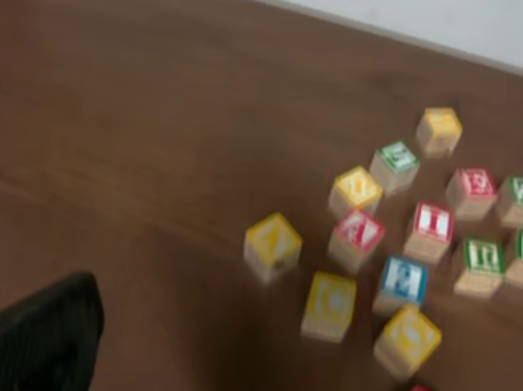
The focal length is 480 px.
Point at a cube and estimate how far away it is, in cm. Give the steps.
Position in the image: (411, 337)
Endpoints: (383, 365), (428, 320)
Apparent size = √((428 - 383)² + (365 - 320)²) = 64 px
True size ≈ 4.2 cm
Distance = focal length · true size / apparent size = 480 · 4.2 / 64 = 31.5 cm
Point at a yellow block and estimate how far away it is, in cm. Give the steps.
Position in the image: (274, 239)
Endpoints: (260, 222), (287, 256)
Apparent size = √((287 - 260)² + (256 - 222)²) = 43 px
True size ≈ 3.2 cm
Distance = focal length · true size / apparent size = 480 · 3.2 / 43 = 35.7 cm
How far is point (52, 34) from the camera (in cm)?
49.2
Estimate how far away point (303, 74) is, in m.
0.518
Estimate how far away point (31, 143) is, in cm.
39.5
